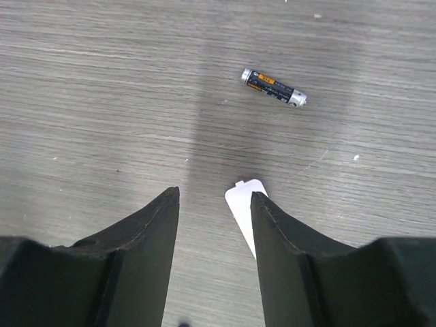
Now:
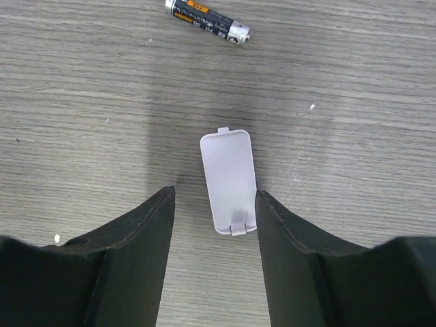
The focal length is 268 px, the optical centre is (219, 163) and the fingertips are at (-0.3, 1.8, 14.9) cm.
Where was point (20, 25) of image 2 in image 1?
[130, 88]
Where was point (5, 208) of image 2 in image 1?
[102, 221]
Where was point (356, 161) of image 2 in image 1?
[394, 204]
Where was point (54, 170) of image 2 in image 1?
[141, 195]
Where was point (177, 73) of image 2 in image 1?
[245, 126]
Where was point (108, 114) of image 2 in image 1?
[188, 155]
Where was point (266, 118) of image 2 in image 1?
[316, 165]
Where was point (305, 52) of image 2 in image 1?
[352, 113]
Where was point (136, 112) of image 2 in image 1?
[210, 154]
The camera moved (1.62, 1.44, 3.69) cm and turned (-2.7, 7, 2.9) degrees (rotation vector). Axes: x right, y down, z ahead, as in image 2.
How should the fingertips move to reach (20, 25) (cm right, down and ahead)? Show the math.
Match in image 1: (130, 88)
Lens distortion: small
With the camera's turn undone = (130, 88) rotated by (2.7, -7, -2.9) degrees = (86, 76)
Shift in x = 86 - 20 = 66 px
Pixels from centre = 86 - 219 = -133 px
Depth = (focal length * move right - pixels from centre * move ahead) / shift = (268 * 1.62 - (-133) * 3.69) / 66 = (434.16 - (-490.77)) / 66 = 924.93 / 66 = 14.0 cm
Right of the camera = (x - centre x) * depth / focal length = (20 - 219) * 14.0 / 268 = -10.4 cm
Down from the camera = (y - centre y) * depth / focal length = (25 - 163) * 14.0 / 268 = -7.2 cm
Offset = (right, down, depth) - fingertips = (-10.4, -7.2, 14.0) - (-0.3, 1.8, 14.9) = (-10.1, -9.0, -0.9) cm
Between the fingers? no
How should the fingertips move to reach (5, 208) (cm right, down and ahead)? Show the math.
Match in image 1: (102, 221)
Lens distortion: small
With the camera's turn undone = (102, 221) rotated by (2.7, -7, -2.9) degrees = (65, 218)
Shift in x = 65 - 5 = 60 px
Pixels from centre = 65 - 219 = -154 px
Depth = (focal length * move right - pixels from centre * move ahead) / shift = (268 * 1.62 - (-154) * 3.69) / 60 = (434.16 - (-568.26)) / 60 = 1002.42 / 60 = 16.7 cm
Right of the camera ≈ -13.5 cm
Down from the camera ≈ 2.8 cm
Offset = (right, down, depth) - fingertips = (-13.5, 2.8, 16.7) - (-0.3, 1.8, 14.9) = (-13.2, 1.0, 1.8) cm
Between the fingers? no
